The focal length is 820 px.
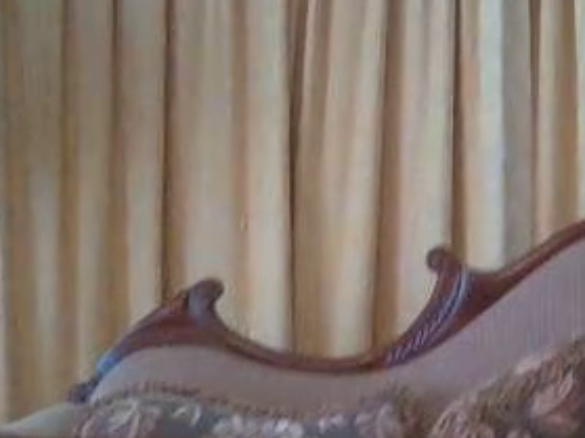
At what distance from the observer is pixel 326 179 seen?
2.494 m

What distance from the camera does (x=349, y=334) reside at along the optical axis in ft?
8.008

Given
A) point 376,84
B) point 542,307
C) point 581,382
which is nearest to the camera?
point 581,382

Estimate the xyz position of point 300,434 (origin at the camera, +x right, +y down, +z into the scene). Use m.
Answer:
(0.018, 0.442, 1.660)

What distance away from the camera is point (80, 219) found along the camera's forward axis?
2.641 meters

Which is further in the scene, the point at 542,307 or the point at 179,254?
the point at 179,254

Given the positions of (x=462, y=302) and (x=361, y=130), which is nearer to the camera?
(x=462, y=302)

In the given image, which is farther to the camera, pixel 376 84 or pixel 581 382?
pixel 376 84

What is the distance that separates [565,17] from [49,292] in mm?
1762

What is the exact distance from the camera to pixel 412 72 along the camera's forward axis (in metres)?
2.426

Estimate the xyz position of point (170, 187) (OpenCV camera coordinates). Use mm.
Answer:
(-358, -90, 2590)

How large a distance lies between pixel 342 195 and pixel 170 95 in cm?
60.3

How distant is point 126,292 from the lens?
102.82 inches

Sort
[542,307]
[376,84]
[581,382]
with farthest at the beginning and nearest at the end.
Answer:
[376,84] → [542,307] → [581,382]

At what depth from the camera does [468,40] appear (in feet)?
7.801

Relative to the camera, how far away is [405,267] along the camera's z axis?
7.926 feet

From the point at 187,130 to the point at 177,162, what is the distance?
0.100 m

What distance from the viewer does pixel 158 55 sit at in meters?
2.597

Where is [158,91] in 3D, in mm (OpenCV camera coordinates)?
(-390, -377, 2595)

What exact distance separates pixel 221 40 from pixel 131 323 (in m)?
0.898

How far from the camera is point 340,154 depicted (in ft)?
8.120

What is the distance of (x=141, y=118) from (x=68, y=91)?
0.796 ft

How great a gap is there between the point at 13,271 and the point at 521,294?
1.617m
